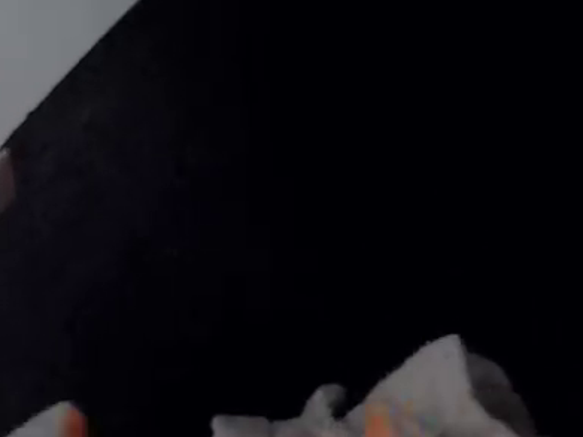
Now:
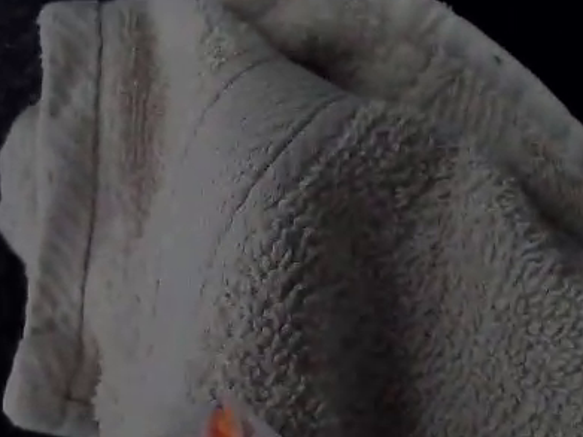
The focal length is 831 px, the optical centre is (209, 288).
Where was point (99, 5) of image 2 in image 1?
[268, 430]
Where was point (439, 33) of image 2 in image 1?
out of view
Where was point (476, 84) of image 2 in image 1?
out of view
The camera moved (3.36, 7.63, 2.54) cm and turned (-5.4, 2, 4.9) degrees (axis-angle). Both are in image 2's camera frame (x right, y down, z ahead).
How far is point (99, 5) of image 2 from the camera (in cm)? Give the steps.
Same point in image 1: (268, 430)
Lens distortion: too large to triangulate
Estimated depth ≈ 17.1 cm
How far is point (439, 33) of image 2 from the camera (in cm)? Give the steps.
Same point in image 1: out of view, so can't triangulate
Estimated depth ≈ 14.6 cm
